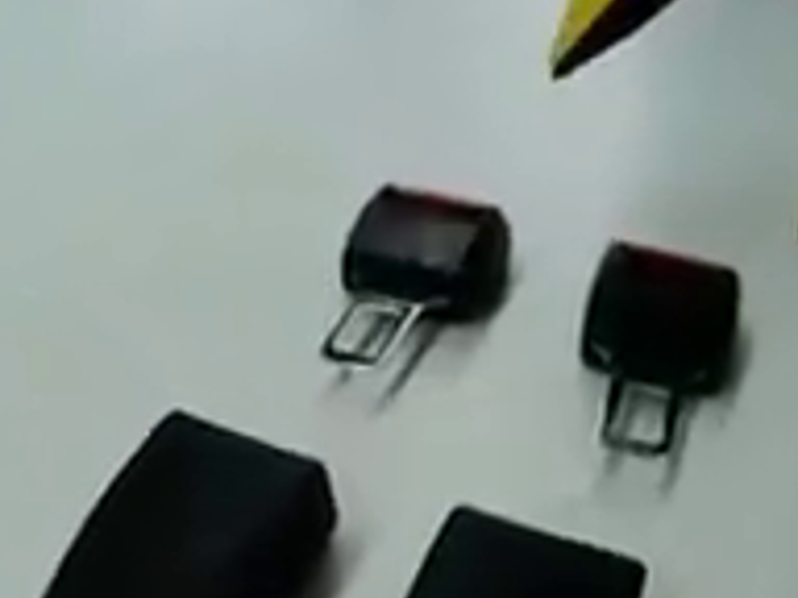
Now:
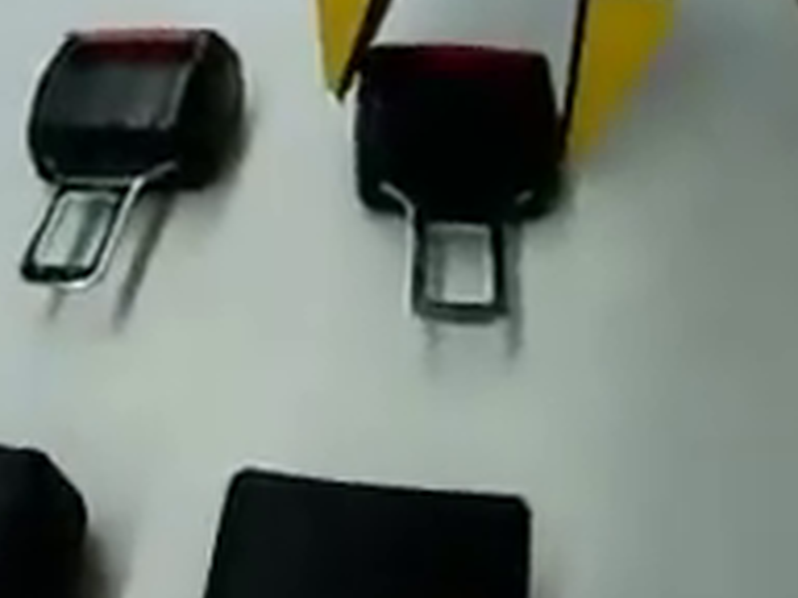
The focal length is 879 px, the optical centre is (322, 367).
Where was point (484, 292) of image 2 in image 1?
[656, 437]
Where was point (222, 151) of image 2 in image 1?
[486, 300]
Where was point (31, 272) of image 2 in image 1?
[329, 353]
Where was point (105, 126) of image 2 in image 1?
[405, 261]
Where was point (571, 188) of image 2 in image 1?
[740, 376]
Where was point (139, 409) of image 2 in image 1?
[388, 463]
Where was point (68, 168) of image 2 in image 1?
[368, 285]
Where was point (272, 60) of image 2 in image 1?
[535, 232]
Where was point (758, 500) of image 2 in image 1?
out of view
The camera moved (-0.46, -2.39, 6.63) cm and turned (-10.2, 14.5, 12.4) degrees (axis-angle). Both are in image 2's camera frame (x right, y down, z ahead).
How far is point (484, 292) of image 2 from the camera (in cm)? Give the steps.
In image 1: (656, 437)
Lens distortion: too large to triangulate
Depth ≈ 20.2 cm
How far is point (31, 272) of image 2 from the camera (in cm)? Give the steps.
In image 1: (329, 353)
Lens distortion: too large to triangulate
Depth ≈ 20.4 cm
